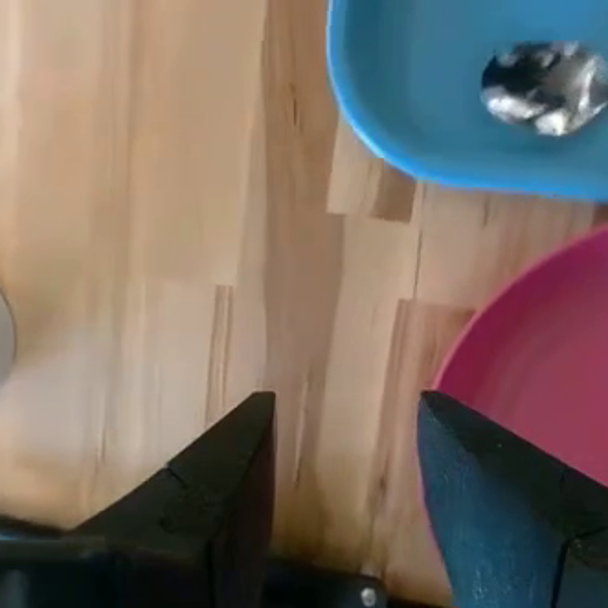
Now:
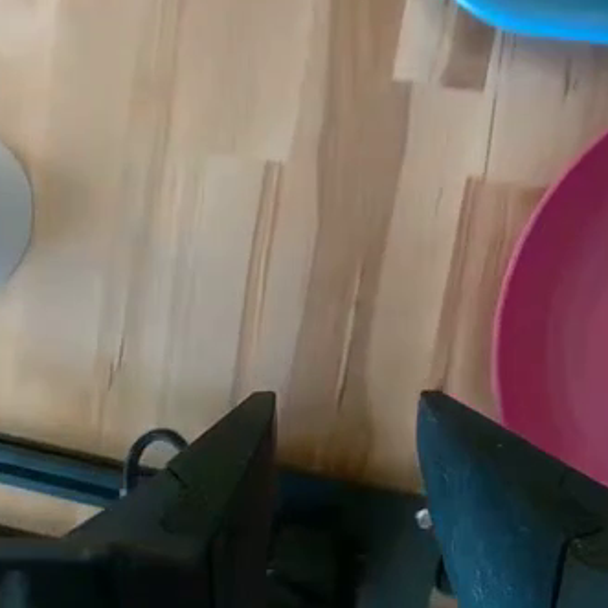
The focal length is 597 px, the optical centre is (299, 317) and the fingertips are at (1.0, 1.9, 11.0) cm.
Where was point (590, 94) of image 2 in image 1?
[507, 225]
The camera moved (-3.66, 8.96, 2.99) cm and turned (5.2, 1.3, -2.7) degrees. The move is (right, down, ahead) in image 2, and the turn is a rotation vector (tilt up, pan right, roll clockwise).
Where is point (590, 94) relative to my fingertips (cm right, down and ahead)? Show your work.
Same point in image 1: (507, 225)
Lens distortion: small
Without the rotation = (507, 225) rotated by (-5.2, -1.3, 2.7) degrees = (493, 290)
Parallax in y = 290 - 94 = 196 px
Pixels from centre = 290 - 317 = -27 px
Depth = (focal length · move down - pixels from centre · move ahead) / parallax = (597 · 8.96 - (-27) · 2.99) / 196 = (5349.12 - (-80.73)) / 196 = 5429.85 / 196 = 27.7 cm
Right of the camera ≈ 13.7 cm
Down from the camera ≈ -10.5 cm
From the fingertips = (right, down, depth) - fingertips = (13.7, -10.5, 27.7) - (1.0, 1.9, 11.0) = (12.7, -12.4, 16.7) cm
Would the fingertips close on that exact spot? no
